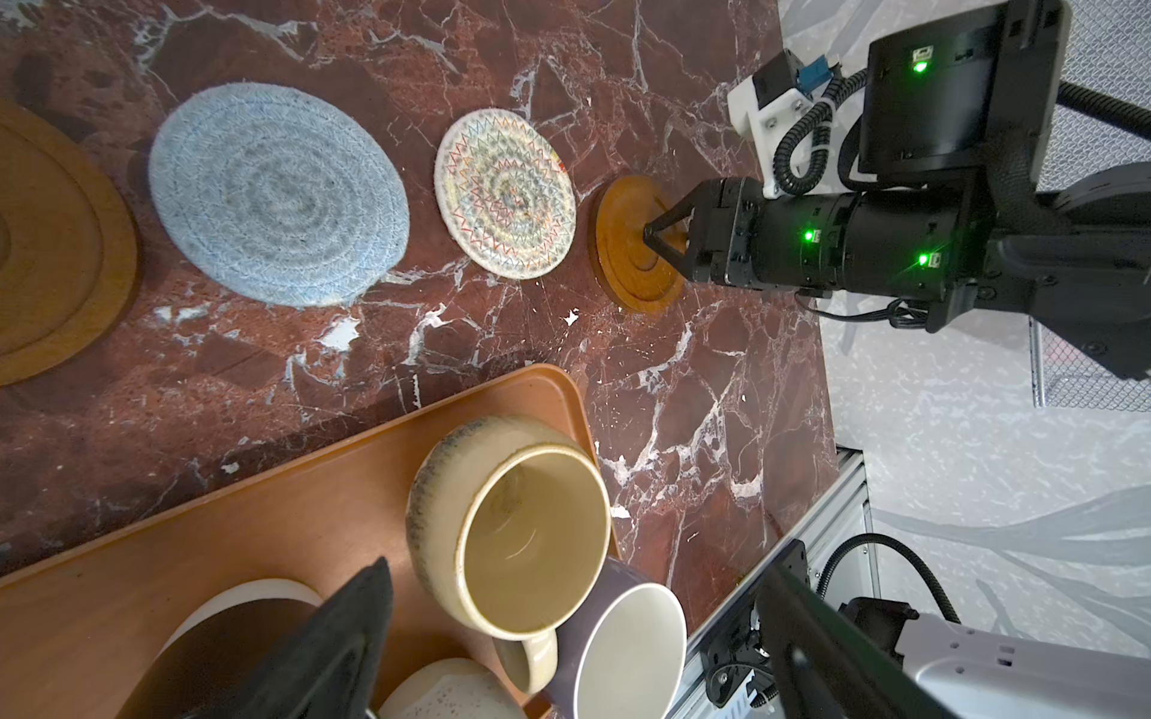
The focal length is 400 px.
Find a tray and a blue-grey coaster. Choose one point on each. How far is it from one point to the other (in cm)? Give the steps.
Tray: pixel (306, 522), depth ≈ 21.2 cm
Blue-grey coaster: pixel (277, 188), depth ≈ 20.4 cm
Gap in the image plane ≈ 16.1 cm
Depth gap = 21.2 − 20.4 = 0.8 cm
Straight-line distance = √(gap in the image plane² + depth gap²) = √(16.1² + 0.8²) = 16.1 cm
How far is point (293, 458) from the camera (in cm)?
21.2
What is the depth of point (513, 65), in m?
0.29
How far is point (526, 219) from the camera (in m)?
0.28
